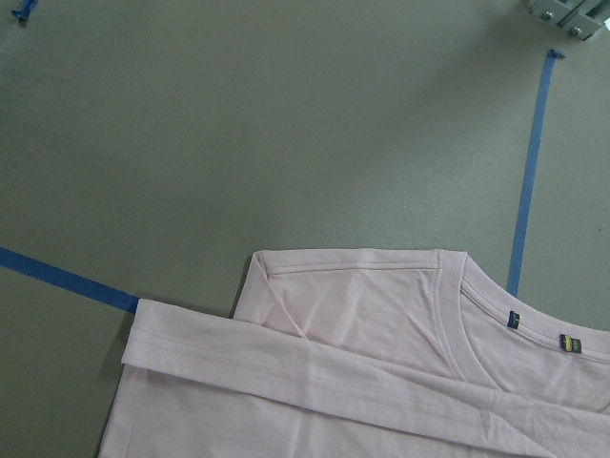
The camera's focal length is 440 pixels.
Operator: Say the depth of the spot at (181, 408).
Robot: 10.1 in
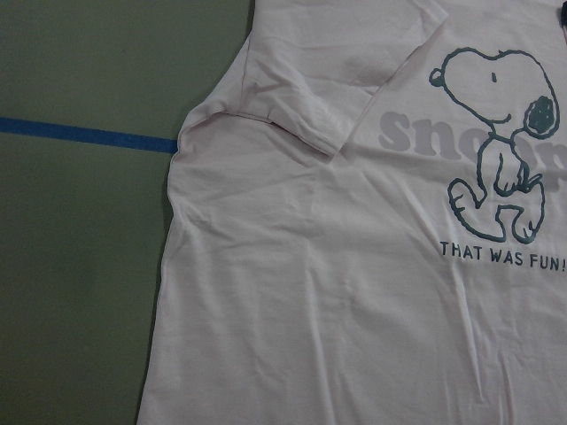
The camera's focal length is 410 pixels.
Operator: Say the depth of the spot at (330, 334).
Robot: 11.1 in
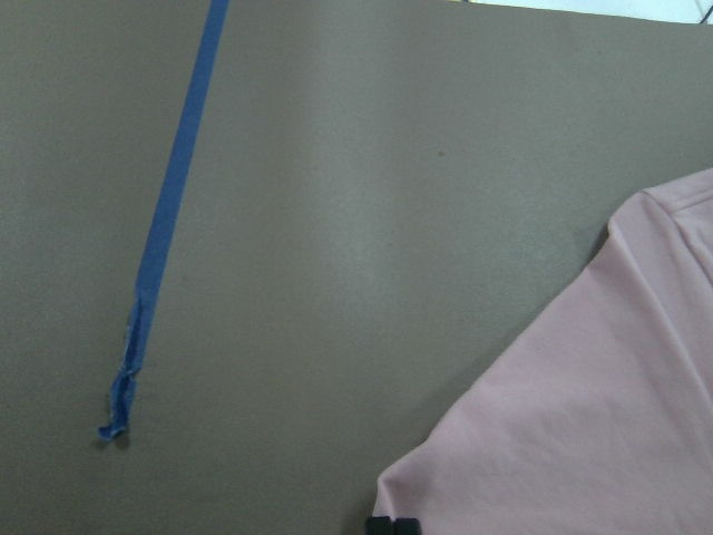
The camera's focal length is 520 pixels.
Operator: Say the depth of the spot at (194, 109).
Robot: 9.8 in
